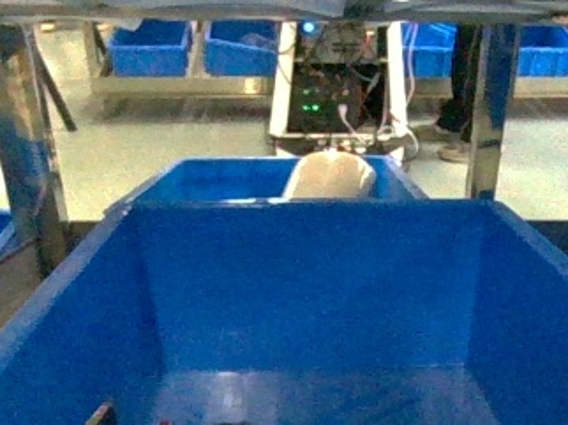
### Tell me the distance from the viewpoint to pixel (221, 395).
65.9 cm

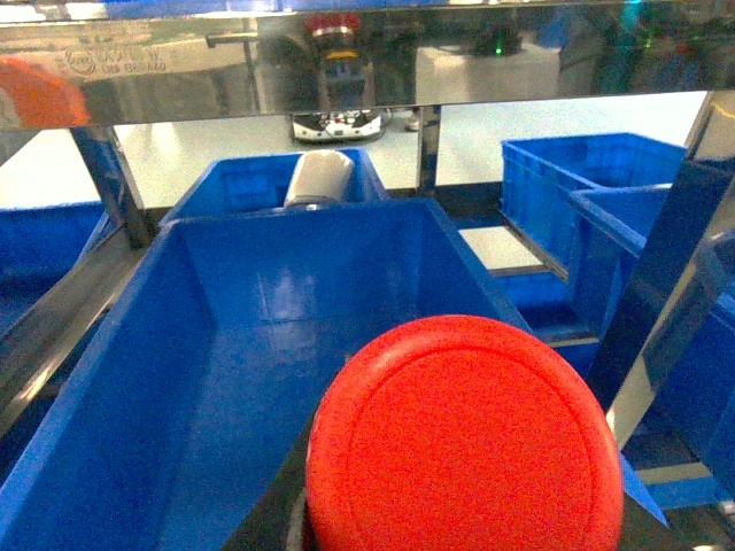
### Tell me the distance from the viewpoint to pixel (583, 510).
6.0 cm

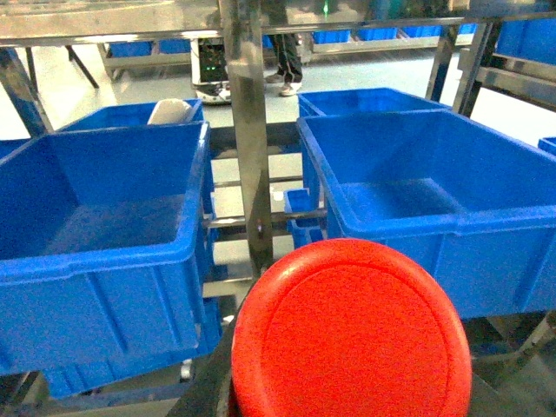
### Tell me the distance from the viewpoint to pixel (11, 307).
36.3 cm

